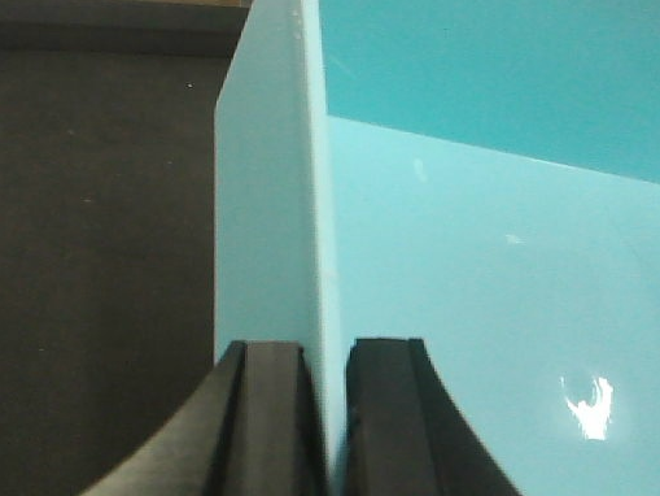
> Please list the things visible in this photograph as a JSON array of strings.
["glossy light blue object with a raised edge", "two dark gripper fingers", "dark speckled surface"]
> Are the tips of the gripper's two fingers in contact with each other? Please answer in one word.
No
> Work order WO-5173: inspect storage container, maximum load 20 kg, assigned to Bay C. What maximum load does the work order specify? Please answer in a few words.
20 kg
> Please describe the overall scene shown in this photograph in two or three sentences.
A smooth, glossy light blue object with a raised edge fills the centre and right of the view, with a darker teal area at the upper right and a bright reflection at the lower right. Two dark gripper fingers extend from the bottom, one on either side of the raised edge. A dark surface with small pale specks occupies the left side.
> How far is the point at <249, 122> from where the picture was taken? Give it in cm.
18.3 centimeters from the camera.
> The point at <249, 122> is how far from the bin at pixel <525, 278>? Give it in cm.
Somewhere around 13.6 centimeters.
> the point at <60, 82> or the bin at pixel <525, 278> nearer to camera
The bin at pixel <525, 278> sits closer.
